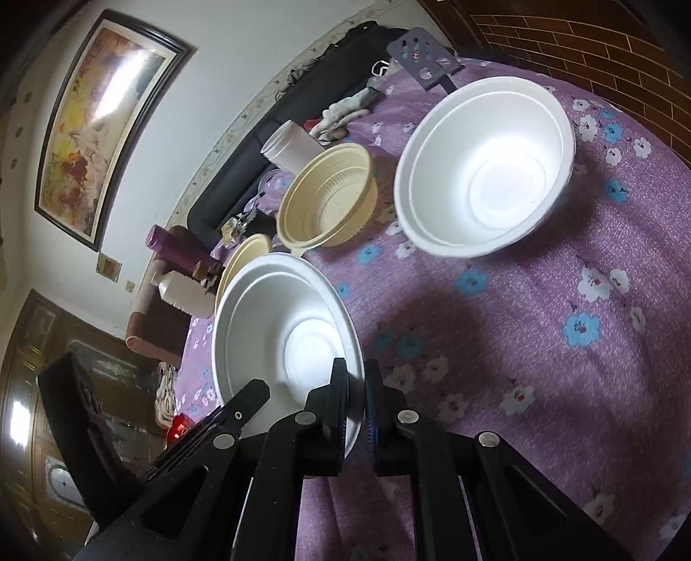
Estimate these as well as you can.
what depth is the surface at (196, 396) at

40.8 centimetres

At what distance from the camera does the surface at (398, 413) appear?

8.2 centimetres

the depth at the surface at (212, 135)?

130.5 centimetres

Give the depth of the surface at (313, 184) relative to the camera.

34.0 centimetres

